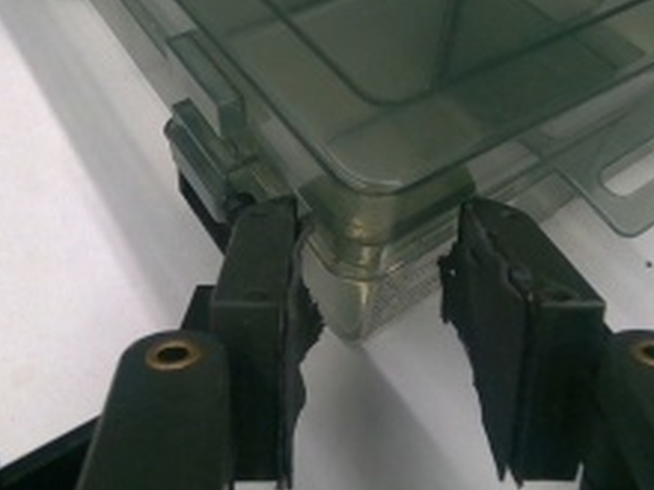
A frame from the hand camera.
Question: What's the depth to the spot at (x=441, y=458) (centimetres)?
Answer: 12.1

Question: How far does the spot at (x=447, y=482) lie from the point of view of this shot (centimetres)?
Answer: 11.9

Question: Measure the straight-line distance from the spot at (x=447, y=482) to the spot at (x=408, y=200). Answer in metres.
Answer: 0.062

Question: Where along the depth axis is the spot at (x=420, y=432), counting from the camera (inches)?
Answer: 4.9

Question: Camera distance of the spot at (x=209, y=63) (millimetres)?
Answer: 96

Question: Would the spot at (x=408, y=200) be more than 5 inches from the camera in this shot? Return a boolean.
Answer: False

